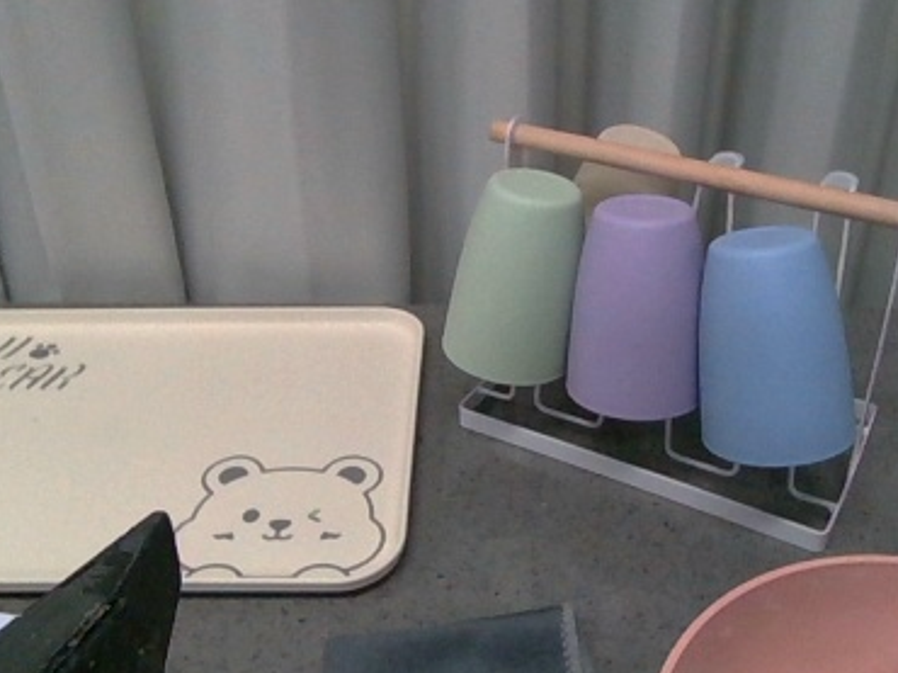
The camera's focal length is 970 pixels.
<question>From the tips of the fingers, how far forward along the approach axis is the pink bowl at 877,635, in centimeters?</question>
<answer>19.6 cm in the pointing direction.</answer>
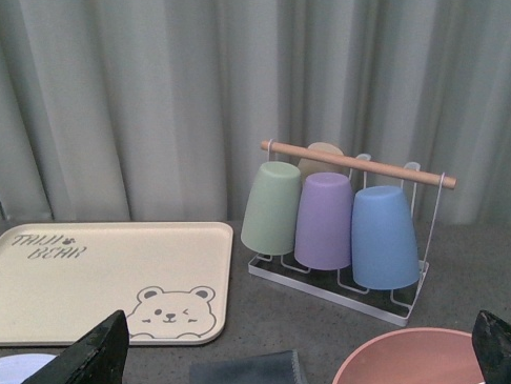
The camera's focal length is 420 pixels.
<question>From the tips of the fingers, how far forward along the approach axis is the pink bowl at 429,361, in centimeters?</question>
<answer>19.6 cm in the pointing direction.</answer>
